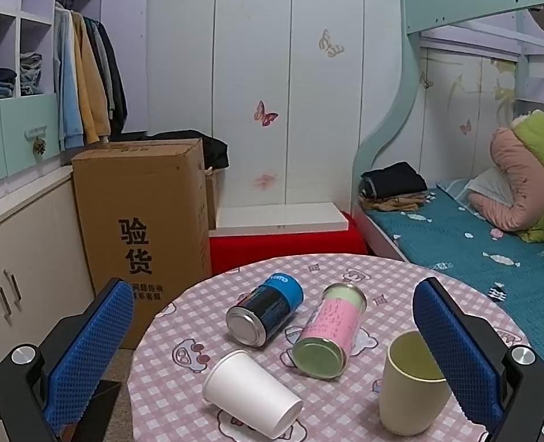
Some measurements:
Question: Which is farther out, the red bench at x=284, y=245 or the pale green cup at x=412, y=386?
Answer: I'd go with the red bench.

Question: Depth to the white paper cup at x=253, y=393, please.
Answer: The camera is 32.2 centimetres from the white paper cup at x=253, y=393.

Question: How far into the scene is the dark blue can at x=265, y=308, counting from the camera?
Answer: 45.7 centimetres.

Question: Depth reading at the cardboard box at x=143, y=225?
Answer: 117.4 centimetres.

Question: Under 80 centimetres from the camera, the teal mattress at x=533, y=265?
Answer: No.

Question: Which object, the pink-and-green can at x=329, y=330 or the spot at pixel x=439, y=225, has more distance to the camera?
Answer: The more distant is the spot at pixel x=439, y=225.

